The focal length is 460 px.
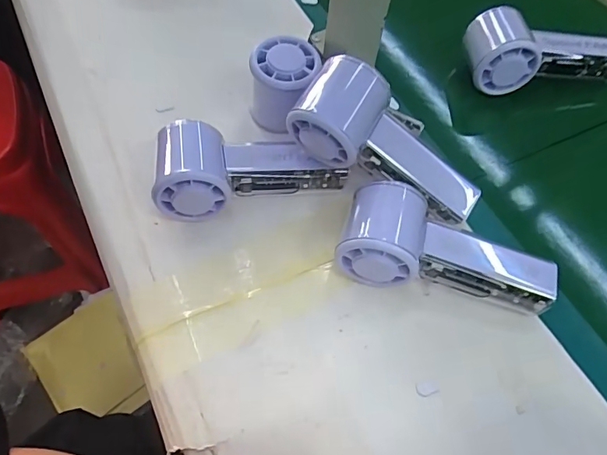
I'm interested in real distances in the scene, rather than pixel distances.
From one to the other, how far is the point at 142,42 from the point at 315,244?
0.346 metres

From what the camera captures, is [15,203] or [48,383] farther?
[48,383]

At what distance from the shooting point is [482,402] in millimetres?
305

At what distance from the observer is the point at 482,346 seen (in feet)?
1.060

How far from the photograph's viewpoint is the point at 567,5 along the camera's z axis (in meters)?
0.618

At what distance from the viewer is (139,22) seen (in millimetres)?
536

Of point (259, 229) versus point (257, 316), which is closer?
point (257, 316)

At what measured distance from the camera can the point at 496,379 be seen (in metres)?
0.313

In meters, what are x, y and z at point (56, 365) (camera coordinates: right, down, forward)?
(-0.581, 0.324, 1.046)

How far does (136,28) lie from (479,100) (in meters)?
0.385

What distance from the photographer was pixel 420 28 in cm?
51.7

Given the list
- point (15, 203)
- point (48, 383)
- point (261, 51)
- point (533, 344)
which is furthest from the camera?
point (48, 383)

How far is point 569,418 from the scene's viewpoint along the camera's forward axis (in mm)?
302

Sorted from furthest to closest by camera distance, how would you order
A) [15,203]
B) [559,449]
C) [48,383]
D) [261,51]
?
[48,383], [15,203], [261,51], [559,449]

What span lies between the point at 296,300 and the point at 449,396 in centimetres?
12.3

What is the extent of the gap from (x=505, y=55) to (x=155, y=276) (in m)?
0.366

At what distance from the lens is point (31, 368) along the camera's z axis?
103.1cm

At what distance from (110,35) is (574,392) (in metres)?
0.578

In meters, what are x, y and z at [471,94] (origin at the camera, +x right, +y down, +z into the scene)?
(0.167, -0.131, 0.482)

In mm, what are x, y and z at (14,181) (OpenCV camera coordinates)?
(-514, -81, 810)

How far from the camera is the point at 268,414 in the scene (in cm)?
29.5

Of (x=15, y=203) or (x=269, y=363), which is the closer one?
(x=269, y=363)

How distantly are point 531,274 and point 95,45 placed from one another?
0.516 metres
